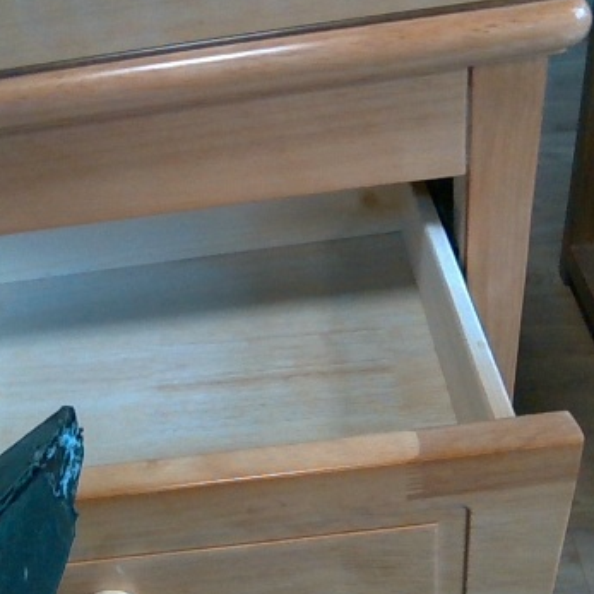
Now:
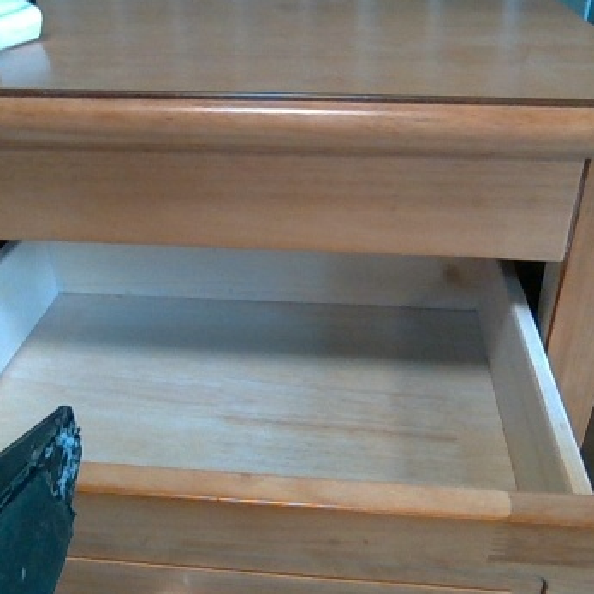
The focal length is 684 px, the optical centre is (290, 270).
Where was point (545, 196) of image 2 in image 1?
[433, 111]
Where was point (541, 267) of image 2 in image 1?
[450, 181]
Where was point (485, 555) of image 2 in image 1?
[404, 495]
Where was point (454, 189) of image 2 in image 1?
[339, 120]
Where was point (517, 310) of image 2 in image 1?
[430, 230]
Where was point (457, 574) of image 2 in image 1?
[382, 517]
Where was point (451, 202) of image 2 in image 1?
[339, 134]
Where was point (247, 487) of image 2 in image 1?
[154, 473]
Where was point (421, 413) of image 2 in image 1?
[354, 347]
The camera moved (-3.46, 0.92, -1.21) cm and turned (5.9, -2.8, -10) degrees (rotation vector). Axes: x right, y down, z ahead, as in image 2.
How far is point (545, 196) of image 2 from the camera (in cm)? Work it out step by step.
In image 1: (433, 111)
Lens distortion: small
Without the rotation = (433, 111) rotated by (-5.9, 2.8, 10) degrees = (485, 212)
Shift in x = 485 - 545 = -60 px
Pixels from centre = 485 - 290 = 195 px
Depth = (focal length * move right - pixels from centre * move ahead) / shift = (684 * (-3.46) - 195 * (-1.21)) / (-60) = (-2366.64 - (-235.95)) / (-60) = -2130.69 / (-60) = 35.5 cm
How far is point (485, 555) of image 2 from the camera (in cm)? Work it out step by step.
In image 1: (404, 495)
Lens distortion: small
Without the rotation = (404, 495) rotated by (-5.9, 2.8, 10) degrees = (395, 599)
Shift in x = 395 - 485 = -90 px
Pixels from centre = 395 - 290 = 105 px
Depth = (focal length * move right - pixels from centre * move ahead) / shift = (684 * (-3.46) - 105 * (-1.21)) / (-90) = (-2366.64 - (-127.05)) / (-90) = -2239.59 / (-90) = 24.9 cm
